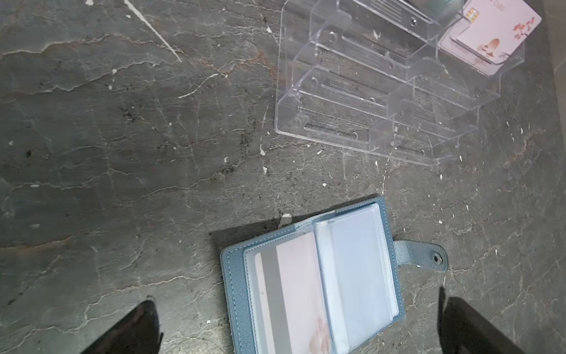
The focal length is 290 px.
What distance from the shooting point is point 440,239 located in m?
0.31

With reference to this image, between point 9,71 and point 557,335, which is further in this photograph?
point 557,335

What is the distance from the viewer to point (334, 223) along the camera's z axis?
0.764ft

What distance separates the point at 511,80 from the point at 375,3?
0.40 meters

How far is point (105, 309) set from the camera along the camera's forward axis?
6.61 inches

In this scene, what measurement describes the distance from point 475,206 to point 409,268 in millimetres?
146

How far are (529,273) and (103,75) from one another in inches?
21.60

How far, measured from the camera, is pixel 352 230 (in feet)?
0.79

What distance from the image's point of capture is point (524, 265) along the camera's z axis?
1.313 ft

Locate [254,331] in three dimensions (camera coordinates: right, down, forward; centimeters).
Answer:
(-1.7, 9.0, 19.0)

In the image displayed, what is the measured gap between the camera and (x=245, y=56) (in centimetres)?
21.7

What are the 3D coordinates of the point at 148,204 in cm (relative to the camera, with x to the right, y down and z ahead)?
(-7.9, 1.5, 18.1)

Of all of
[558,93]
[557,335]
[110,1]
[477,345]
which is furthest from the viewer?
[558,93]

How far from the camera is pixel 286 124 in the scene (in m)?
0.23

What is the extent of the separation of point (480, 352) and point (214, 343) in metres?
0.16

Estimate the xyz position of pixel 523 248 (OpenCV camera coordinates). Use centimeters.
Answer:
(34.8, 9.6, 40.3)

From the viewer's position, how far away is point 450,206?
327mm

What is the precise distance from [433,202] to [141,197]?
0.930 feet

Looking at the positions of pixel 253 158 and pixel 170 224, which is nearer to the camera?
pixel 170 224

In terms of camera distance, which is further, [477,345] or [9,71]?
[9,71]

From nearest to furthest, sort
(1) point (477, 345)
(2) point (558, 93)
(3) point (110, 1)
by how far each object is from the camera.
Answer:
1. (1) point (477, 345)
2. (3) point (110, 1)
3. (2) point (558, 93)

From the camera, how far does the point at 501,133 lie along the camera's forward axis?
0.41 m

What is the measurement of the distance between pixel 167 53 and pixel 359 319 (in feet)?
0.76
